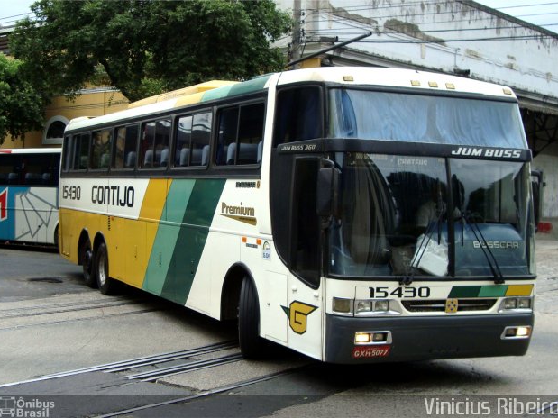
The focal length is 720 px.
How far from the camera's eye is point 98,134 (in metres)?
13.4

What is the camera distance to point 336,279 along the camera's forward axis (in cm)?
651

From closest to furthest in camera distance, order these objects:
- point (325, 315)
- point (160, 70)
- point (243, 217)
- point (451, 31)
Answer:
1. point (325, 315)
2. point (243, 217)
3. point (160, 70)
4. point (451, 31)

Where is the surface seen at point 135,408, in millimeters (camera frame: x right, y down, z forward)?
(-1275, 1776, 6377)

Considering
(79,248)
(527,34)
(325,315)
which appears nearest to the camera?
(325,315)

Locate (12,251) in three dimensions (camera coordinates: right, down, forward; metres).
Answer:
(-8.13, 1.30, 21.83)

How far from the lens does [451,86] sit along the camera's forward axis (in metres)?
7.30

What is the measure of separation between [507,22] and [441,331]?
1274 inches

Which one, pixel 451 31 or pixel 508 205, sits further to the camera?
pixel 451 31

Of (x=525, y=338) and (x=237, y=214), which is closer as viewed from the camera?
(x=525, y=338)

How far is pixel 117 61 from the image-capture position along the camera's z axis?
70.8 ft

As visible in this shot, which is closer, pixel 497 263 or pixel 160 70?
pixel 497 263

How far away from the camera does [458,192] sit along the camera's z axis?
22.6 feet

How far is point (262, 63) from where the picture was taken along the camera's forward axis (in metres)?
21.5

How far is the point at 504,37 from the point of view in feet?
115

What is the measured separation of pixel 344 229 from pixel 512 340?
2015 millimetres

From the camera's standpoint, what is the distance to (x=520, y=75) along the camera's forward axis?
36.0 metres

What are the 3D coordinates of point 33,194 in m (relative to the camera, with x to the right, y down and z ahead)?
(-7.41, -0.45, 21.66)

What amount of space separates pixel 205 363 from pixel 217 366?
0.19 meters

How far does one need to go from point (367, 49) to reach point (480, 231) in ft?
67.4

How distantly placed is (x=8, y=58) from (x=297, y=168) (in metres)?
32.0

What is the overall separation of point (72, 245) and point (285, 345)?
8649 millimetres

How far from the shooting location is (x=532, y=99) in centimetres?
3333
